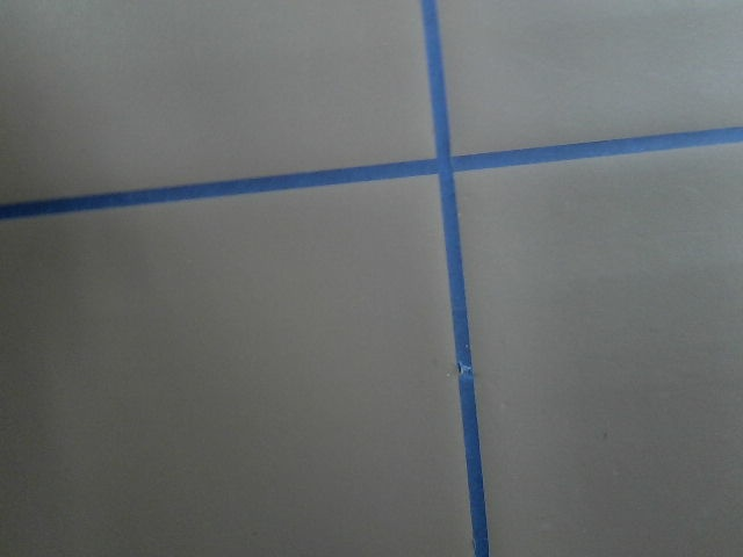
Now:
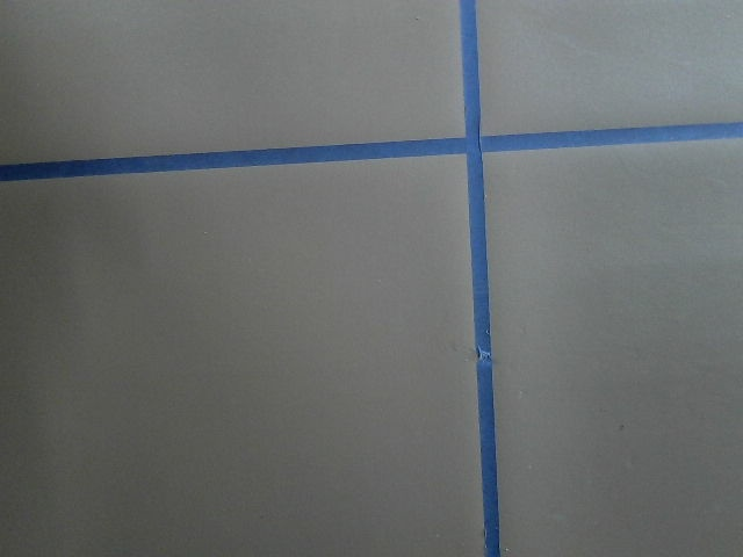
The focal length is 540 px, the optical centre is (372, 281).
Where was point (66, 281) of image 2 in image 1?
[64, 312]
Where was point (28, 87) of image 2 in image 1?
[23, 132]
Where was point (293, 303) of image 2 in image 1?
[277, 325]
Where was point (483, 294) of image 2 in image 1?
[461, 309]
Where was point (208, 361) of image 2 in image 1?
[199, 383]
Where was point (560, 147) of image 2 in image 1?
[530, 164]
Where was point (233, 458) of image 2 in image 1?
[227, 476]
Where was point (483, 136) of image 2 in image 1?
[453, 156]
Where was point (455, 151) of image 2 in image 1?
[427, 172]
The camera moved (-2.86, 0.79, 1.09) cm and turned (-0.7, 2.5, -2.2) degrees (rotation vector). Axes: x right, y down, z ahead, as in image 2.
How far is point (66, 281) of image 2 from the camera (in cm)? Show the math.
Same point in image 1: (64, 312)
Lens distortion: small
With the camera's turn undone = (64, 312) rotated by (0.7, -2.5, 2.2) degrees = (31, 294)
Parallax in x = 31 - 66 = -35 px
Pixels from centre = 31 - 372 = -341 px
Depth = (focal length · move right - pixels from centre · move ahead) / parallax = (540 · (-2.86) - (-341) · 1.09) / (-35) = (-1544.4 - (-371.69)) / (-35) = -1172.71 / (-35) = 33.5 cm
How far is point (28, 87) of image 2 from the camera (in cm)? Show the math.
Same point in image 1: (23, 132)
Lens distortion: small
With the camera's turn undone = (23, 132) rotated by (0.7, -2.5, 2.2) degrees = (-6, 106)
Parallax in x = -6 - 28 = -34 px
Pixels from centre = -6 - 372 = -378 px
Depth = (focal length · move right - pixels from centre · move ahead) / parallax = (540 · (-2.86) - (-378) · 1.09) / (-34) = (-1544.4 - (-412.02)) / (-34) = -1132.38 / (-34) = 33.3 cm
